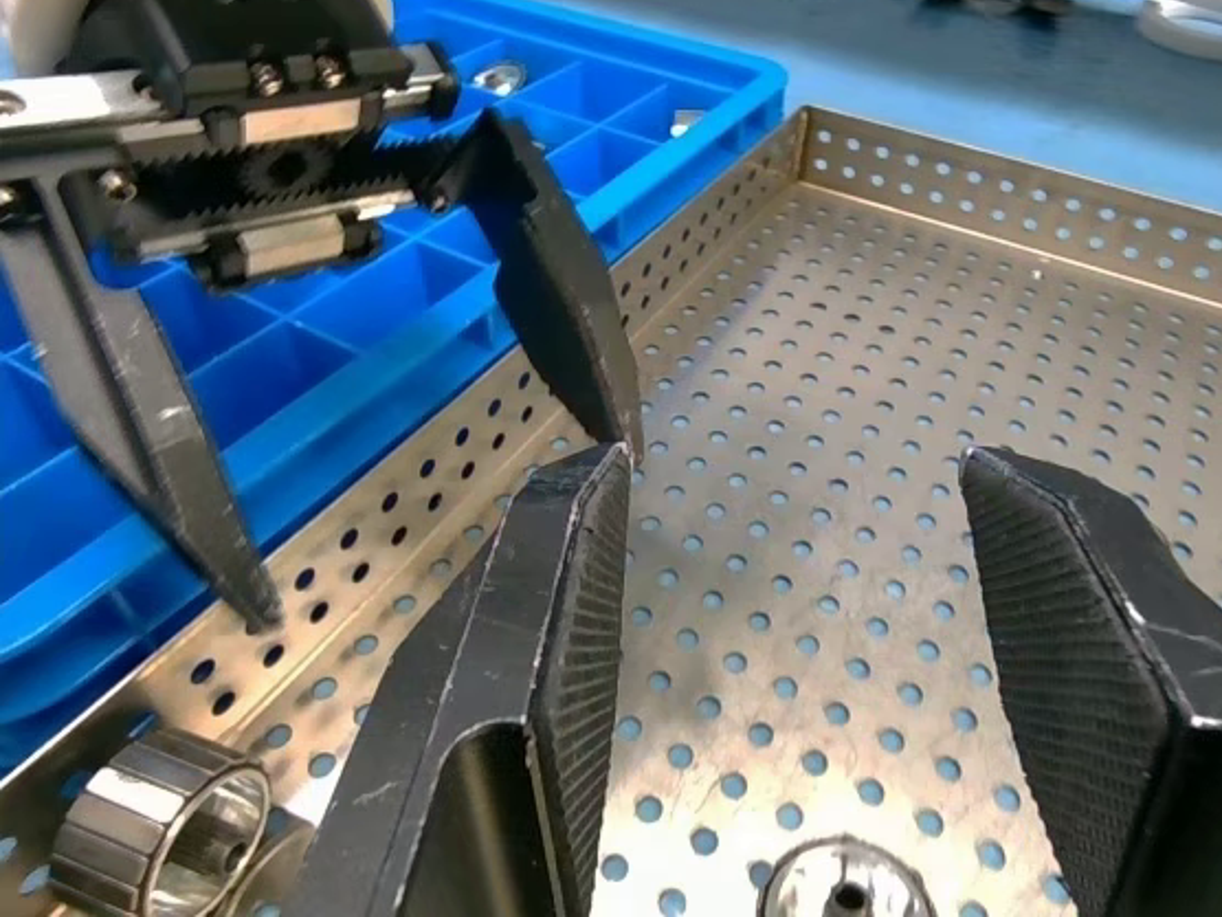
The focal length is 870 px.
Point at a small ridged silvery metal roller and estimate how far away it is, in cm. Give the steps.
Position in the image: (163, 827)
Edge pixels: (81, 791), (243, 872)
Span in the image = √((243 − 81)² + (872 − 791)²) = 181 px
True span ≈ 3.6 cm
Depth = focal length × true span ÷ span in the image = 870 × 3.6 ÷ 181 = 17.3 cm
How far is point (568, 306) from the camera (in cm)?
18.4
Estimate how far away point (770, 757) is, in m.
0.220
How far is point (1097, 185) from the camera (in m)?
0.386
